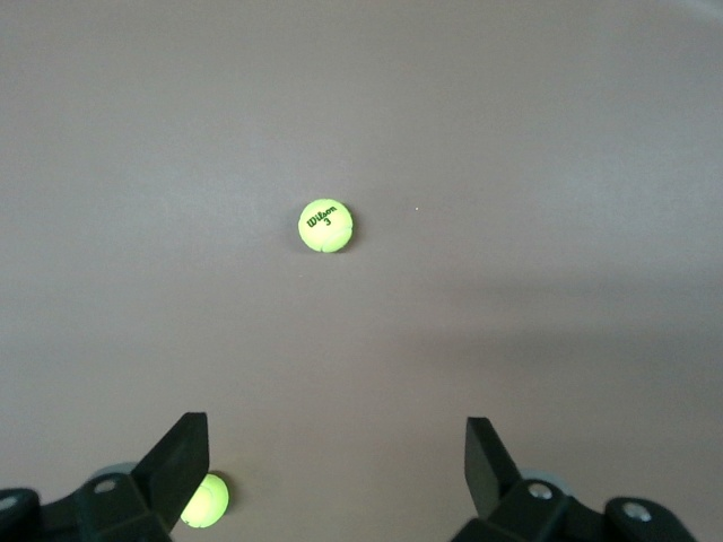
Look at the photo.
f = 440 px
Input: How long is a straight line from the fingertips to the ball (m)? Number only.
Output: 0.394
